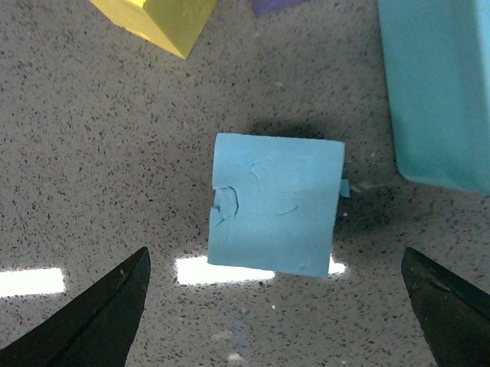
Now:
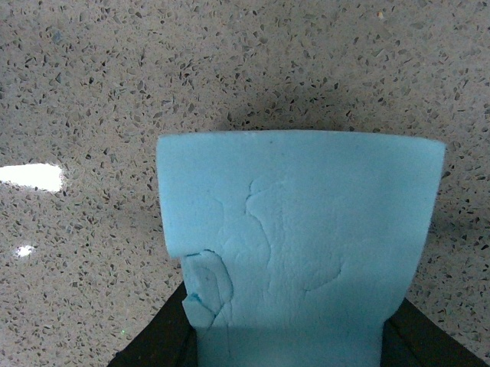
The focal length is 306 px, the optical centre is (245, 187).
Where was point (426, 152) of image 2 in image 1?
moved
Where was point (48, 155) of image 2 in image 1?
out of view
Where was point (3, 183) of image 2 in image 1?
out of view
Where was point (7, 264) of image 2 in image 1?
out of view
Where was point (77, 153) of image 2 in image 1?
out of view
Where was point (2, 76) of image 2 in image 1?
out of view
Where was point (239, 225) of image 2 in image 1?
moved
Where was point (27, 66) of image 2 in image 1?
out of view
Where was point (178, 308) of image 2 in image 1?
on the gripper
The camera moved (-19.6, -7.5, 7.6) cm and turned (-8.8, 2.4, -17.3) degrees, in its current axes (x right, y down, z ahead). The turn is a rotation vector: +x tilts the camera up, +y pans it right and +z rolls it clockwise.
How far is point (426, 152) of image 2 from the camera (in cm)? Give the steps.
Same point in image 1: it moved, so can't triangulate
Estimated depth ≈ 6.0 cm
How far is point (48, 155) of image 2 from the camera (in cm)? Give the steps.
Same point in image 1: out of view, so can't triangulate
Estimated depth ≈ 13.7 cm
